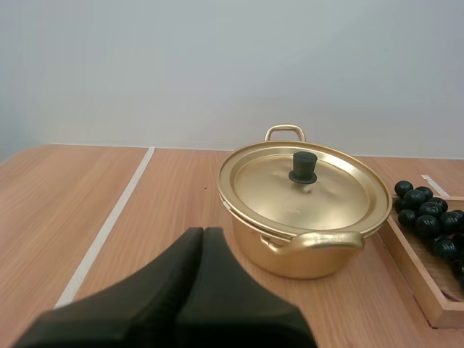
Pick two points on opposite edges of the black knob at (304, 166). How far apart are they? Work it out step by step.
True size ≈ 3.2 cm
Edges: (301, 183), (307, 151)
Apparent size = √((307 - 301)² + (183 - 151)²) = 33 px
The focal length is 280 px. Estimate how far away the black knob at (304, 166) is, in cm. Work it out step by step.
Depth = focal length × true size / apparent size = 280 × 3.2 / 33 = 27.2 cm
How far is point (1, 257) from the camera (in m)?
0.282
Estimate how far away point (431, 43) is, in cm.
40.2
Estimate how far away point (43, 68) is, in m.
0.431
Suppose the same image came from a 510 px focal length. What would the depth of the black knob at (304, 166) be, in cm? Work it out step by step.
Depth = focal length × true size / apparent size = 510 × 3.2 / 33 = 49.5 cm
